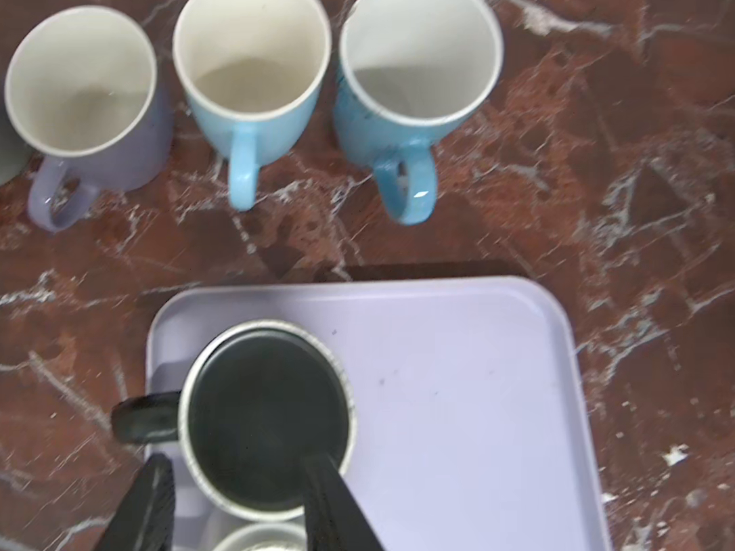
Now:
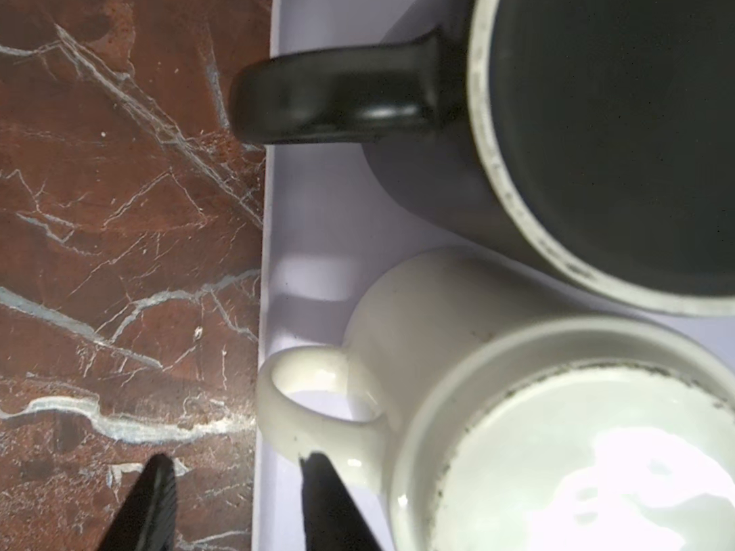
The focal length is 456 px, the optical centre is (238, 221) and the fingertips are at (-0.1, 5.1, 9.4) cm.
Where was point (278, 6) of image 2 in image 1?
[151, 342]
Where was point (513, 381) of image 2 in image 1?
out of view
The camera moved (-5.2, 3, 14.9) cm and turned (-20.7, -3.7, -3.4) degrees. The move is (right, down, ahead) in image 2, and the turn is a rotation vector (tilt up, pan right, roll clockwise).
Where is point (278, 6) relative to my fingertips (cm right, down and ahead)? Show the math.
Same point in image 1: (151, 342)
Lens distortion: small, but non-square pixels can throw off triangulation
Depth by eye ≈ 15.6 cm
Right of the camera ≈ 1.4 cm
Down from the camera ≈ -6.9 cm
From the fingertips = (right, down, depth) - fingertips = (1.4, -6.9, 15.6) - (-0.1, 5.1, 9.4) = (1.5, -12.0, 6.2) cm
If I closed now, would that point be between the fingertips? no
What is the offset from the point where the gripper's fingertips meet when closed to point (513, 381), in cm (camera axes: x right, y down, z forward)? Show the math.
Same point in image 1: out of view, so can't triangulate
Depth by eye ≈ 9.3 cm
Right of the camera ≈ 5.7 cm
Down from the camera ≈ 3.1 cm
From the fingertips = (right, down, depth) - fingertips = (5.7, 3.1, 9.3) - (-0.1, 5.1, 9.4) = (5.8, -2.0, -0.1) cm
If I closed now, would that point be between the fingertips? no
